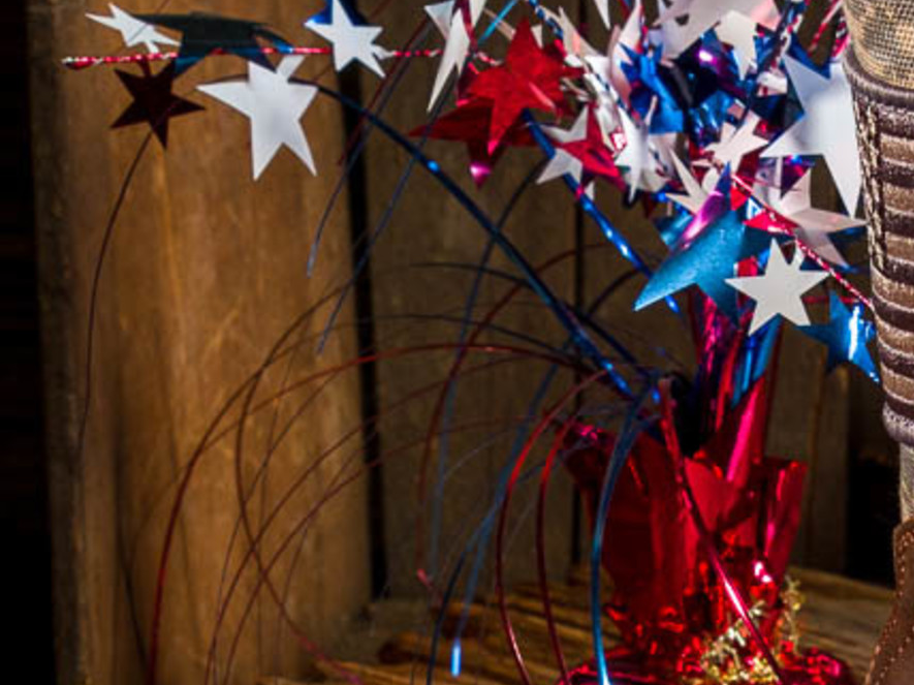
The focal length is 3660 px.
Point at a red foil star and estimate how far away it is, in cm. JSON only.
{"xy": [503, 101], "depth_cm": 84.5}
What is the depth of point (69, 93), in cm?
90.8
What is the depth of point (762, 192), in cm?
85.4
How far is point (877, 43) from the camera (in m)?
0.706
